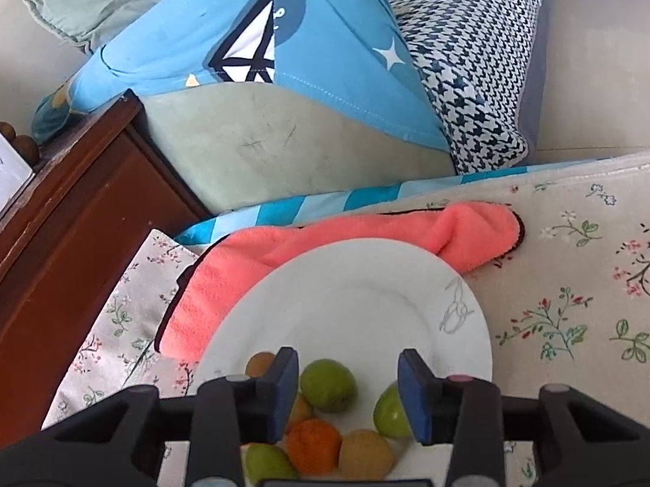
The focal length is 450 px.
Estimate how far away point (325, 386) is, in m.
0.232
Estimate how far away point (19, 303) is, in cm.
34.3
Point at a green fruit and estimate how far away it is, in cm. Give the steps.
Position in the image: (328, 385)
Opposite edges: (328, 359), (328, 413)
Size in pixels = 413 − 359 = 54 px
Actual size ≈ 3.0 cm
Depth = focal length × actual size ÷ size in pixels = 450 × 3.0 ÷ 54 = 25.0 cm
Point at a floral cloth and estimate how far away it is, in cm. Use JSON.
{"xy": [649, 283], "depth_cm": 21.0}
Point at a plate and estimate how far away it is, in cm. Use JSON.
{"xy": [350, 289], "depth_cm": 29.5}
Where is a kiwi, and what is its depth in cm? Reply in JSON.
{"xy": [365, 454], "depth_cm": 19.9}
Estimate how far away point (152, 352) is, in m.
0.388
